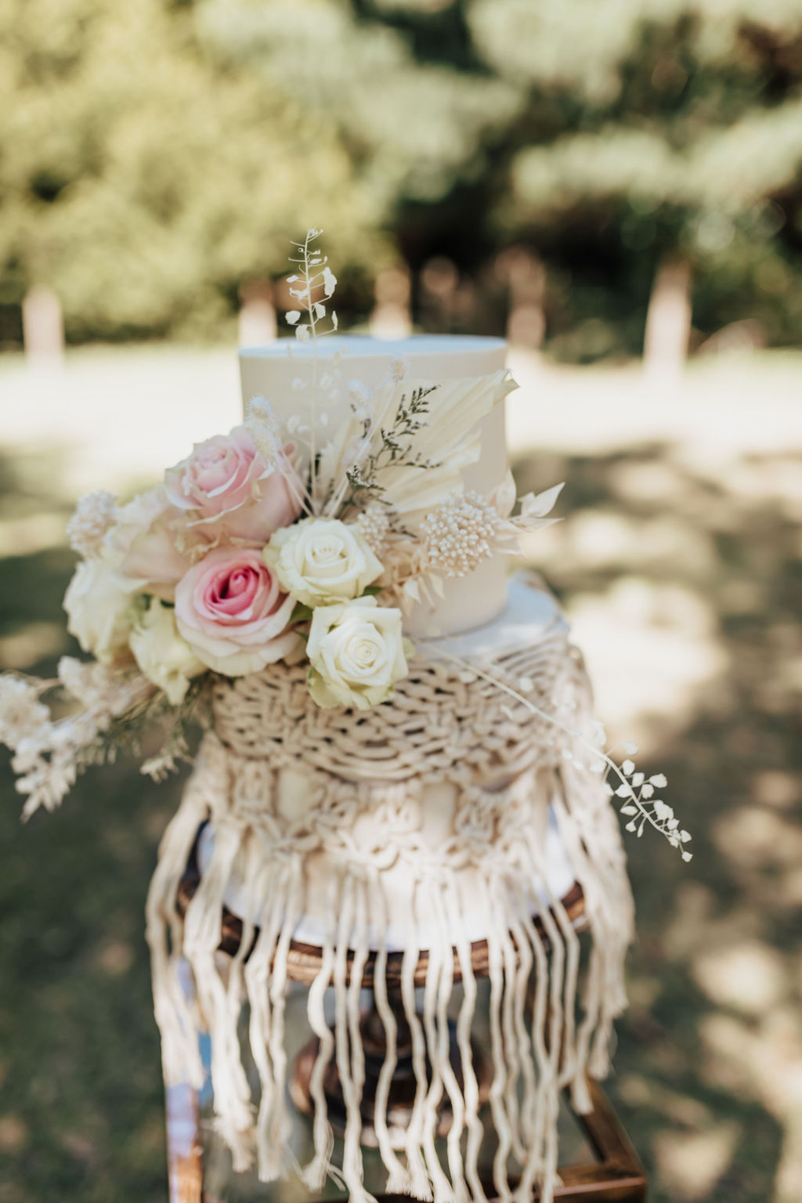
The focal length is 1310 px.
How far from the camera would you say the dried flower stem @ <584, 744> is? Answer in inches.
28.4
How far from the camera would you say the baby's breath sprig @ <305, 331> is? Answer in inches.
28.4
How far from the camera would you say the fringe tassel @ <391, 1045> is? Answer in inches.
30.2
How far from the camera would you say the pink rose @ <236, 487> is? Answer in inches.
28.2
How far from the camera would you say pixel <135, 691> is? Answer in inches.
32.2
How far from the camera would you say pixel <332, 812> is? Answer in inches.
30.9
